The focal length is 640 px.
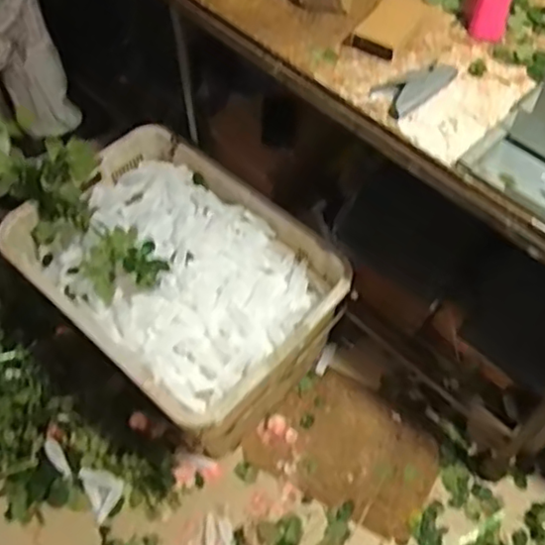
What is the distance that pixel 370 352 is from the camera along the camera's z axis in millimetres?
1574

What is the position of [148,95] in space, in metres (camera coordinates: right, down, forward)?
(-0.345, -0.497, 1.778)

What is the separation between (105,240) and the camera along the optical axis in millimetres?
1350

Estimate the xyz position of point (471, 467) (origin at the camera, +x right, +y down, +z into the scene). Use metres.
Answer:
(0.464, 0.448, 1.495)

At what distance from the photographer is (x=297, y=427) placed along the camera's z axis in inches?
60.12

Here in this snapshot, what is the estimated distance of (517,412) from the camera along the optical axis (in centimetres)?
145.5

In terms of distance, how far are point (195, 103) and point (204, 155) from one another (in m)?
0.12

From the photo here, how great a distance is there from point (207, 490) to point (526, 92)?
105.5 cm

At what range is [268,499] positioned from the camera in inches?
57.53

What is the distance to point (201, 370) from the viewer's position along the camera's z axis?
1294 millimetres

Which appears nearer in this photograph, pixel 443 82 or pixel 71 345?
pixel 443 82

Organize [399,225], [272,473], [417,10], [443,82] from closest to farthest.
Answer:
[443,82] < [417,10] < [399,225] < [272,473]

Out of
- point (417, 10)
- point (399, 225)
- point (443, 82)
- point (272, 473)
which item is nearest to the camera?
point (443, 82)

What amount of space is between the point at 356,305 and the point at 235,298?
1.097ft

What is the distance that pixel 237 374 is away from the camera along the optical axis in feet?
4.26

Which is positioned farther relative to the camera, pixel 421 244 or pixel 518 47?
pixel 421 244

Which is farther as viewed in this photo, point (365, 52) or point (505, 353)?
point (505, 353)

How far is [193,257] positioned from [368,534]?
0.70 m

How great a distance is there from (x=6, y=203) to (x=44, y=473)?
59.1 cm

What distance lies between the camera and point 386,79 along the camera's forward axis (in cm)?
102.8

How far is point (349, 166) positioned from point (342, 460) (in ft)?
2.26

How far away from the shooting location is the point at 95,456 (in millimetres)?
1477

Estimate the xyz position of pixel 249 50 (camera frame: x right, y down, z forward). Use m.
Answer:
(-0.040, -0.388, 1.086)
